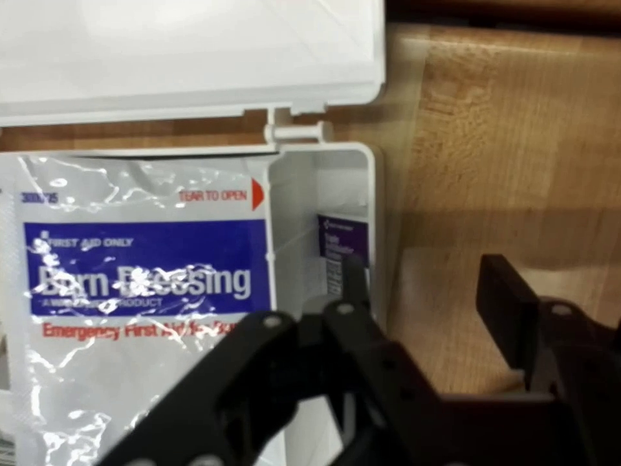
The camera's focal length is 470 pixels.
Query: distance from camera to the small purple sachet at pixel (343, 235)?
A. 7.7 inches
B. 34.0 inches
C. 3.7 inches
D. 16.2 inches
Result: A
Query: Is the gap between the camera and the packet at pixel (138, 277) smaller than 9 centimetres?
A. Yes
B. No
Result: B
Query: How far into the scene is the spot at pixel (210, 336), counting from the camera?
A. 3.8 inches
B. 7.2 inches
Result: B
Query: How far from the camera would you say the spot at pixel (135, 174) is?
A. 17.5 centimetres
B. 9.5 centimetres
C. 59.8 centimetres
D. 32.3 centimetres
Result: A
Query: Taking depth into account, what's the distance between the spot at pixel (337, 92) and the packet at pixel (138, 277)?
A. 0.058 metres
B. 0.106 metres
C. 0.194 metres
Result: B
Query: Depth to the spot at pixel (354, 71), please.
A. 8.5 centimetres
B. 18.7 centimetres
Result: B
